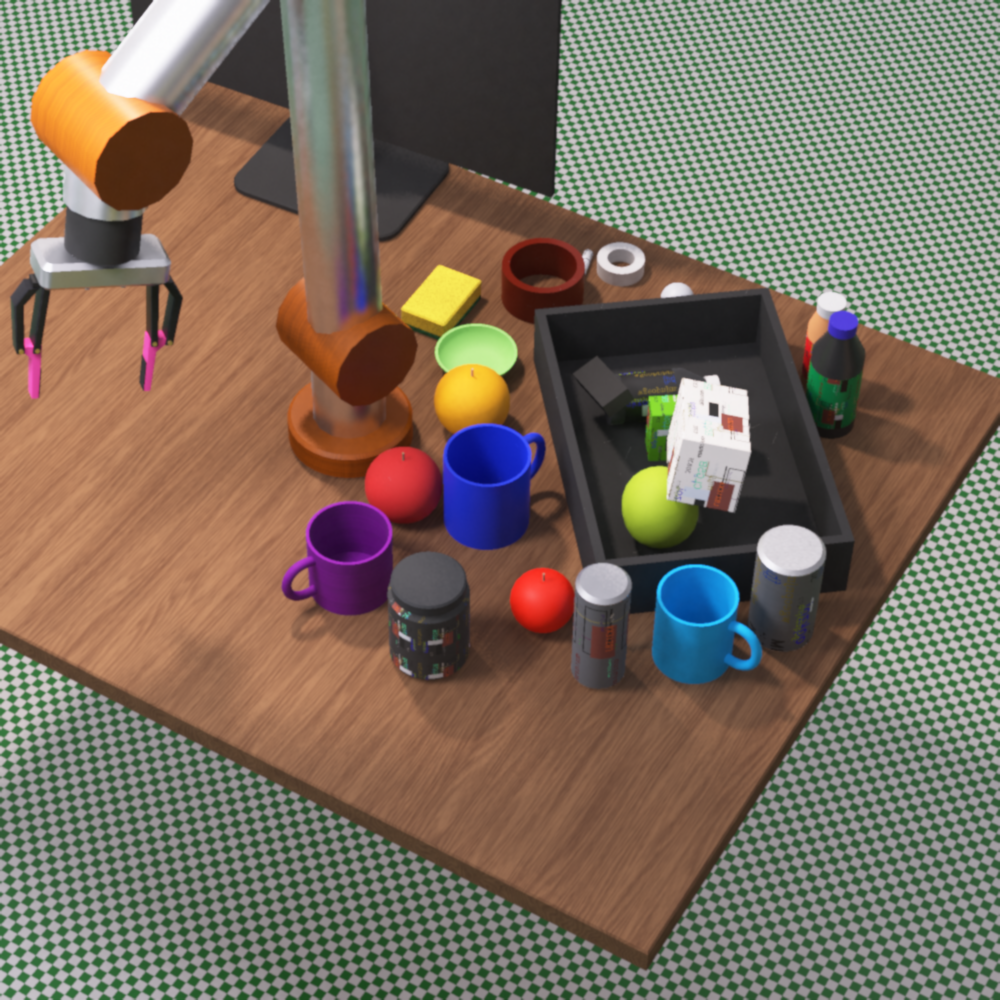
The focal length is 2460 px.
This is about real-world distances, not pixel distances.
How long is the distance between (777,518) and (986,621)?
1.065 m

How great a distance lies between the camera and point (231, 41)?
215.1 cm

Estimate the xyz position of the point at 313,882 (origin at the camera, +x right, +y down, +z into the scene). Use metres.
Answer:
(-0.243, 0.499, 3.212)

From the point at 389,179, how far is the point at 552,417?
1.506ft

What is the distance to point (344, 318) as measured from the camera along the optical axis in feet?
8.086

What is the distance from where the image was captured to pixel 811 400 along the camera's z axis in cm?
262.5

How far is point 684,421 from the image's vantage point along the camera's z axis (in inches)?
96.08

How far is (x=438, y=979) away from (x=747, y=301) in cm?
98.7

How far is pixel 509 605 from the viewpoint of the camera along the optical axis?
248.1 centimetres

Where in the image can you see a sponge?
(441, 302)

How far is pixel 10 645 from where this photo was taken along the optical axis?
8.088 feet

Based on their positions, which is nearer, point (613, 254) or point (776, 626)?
point (776, 626)

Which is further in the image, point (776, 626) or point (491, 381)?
point (491, 381)

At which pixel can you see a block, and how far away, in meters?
[603,386], 2.593 meters

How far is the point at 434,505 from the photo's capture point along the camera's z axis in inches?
99.61

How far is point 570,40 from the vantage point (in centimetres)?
447.4

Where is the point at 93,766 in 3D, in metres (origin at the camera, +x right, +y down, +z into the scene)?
(-0.551, 0.361, 3.337)

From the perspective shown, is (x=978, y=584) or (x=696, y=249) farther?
(x=696, y=249)

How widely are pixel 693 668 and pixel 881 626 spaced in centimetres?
118.5
